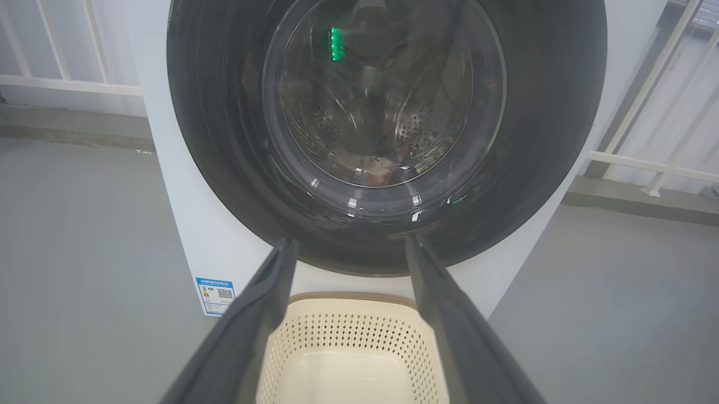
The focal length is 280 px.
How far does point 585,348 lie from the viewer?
593mm

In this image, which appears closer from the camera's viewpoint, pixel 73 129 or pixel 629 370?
pixel 629 370

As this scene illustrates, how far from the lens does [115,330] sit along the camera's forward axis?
48.7cm

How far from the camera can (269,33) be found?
28.8cm

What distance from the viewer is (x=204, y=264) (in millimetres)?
453

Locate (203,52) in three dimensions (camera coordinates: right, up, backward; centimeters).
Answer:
(-15.5, 14.4, -26.5)

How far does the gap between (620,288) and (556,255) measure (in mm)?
186

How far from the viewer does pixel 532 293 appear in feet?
2.396

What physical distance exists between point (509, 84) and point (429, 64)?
0.091 m

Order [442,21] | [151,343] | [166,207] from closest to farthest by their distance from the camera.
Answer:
1. [442,21]
2. [151,343]
3. [166,207]

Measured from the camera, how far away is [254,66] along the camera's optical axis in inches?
11.88

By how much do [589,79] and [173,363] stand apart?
2.329 ft

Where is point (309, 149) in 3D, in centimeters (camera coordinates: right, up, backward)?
(-6.7, 6.3, -36.9)

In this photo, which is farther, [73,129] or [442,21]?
[73,129]

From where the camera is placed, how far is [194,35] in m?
0.252

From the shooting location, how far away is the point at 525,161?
1.056ft

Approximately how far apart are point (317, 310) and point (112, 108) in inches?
42.60
